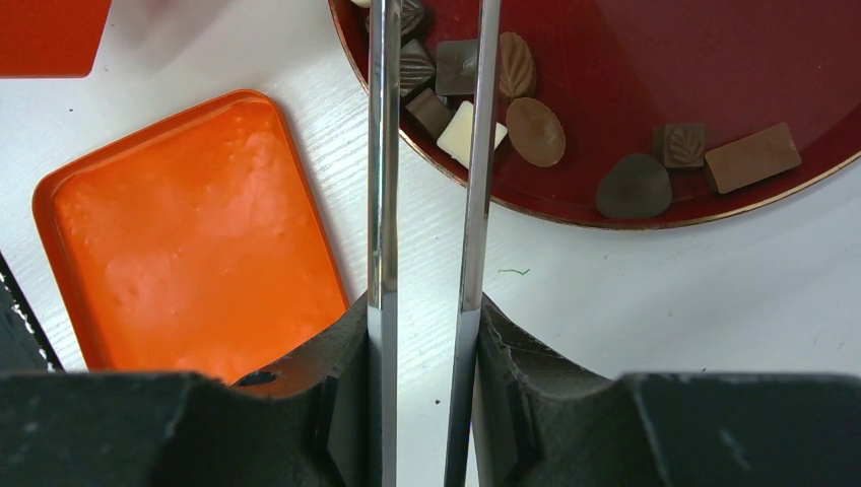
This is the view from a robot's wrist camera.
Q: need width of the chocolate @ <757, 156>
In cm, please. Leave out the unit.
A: 2.1
